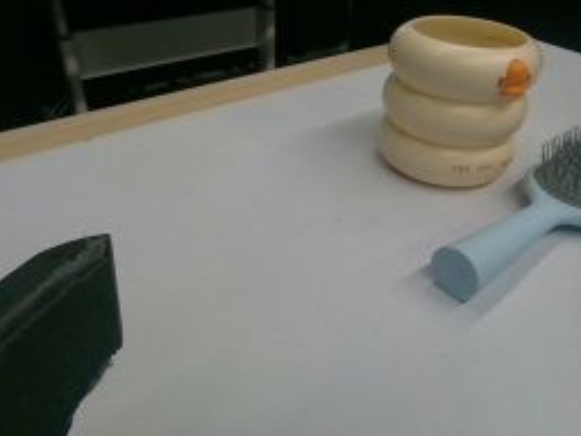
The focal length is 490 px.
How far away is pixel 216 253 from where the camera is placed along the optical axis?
0.292m

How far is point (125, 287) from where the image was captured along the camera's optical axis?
0.268m

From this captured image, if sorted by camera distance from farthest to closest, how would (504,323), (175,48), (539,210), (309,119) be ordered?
(175,48)
(309,119)
(539,210)
(504,323)

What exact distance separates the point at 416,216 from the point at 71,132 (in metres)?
0.316

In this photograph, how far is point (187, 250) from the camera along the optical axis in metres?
0.294

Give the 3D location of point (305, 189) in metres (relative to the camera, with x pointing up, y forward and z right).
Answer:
(0.020, 0.350, 0.011)

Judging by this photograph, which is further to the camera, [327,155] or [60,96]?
[60,96]

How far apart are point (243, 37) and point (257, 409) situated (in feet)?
6.370

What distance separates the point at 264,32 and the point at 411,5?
68.5 centimetres

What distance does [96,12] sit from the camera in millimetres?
1638

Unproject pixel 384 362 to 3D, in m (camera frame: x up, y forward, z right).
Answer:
(-0.068, 0.232, 0.045)

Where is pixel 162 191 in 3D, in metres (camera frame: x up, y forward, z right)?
(0.018, 0.343, -0.087)

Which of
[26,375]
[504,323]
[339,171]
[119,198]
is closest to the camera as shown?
[26,375]

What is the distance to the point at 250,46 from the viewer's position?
2.011 meters

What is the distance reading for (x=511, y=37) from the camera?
0.342m

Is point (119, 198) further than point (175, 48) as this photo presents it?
No

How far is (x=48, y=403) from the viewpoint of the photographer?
68mm

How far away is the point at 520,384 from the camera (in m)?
0.223

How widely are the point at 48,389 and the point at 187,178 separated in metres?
0.297

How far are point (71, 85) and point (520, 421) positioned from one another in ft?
5.453

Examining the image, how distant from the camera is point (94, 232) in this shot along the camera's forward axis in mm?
304

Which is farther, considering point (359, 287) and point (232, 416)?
point (359, 287)

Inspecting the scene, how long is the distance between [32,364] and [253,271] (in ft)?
0.710
